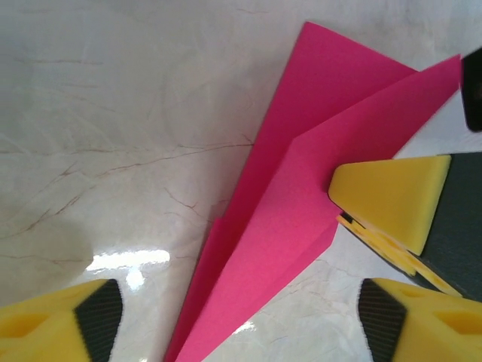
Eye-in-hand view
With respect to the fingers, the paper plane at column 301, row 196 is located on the right.
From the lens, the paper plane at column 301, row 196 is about 12.6cm away.
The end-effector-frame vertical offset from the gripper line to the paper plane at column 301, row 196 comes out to 1.1cm up.
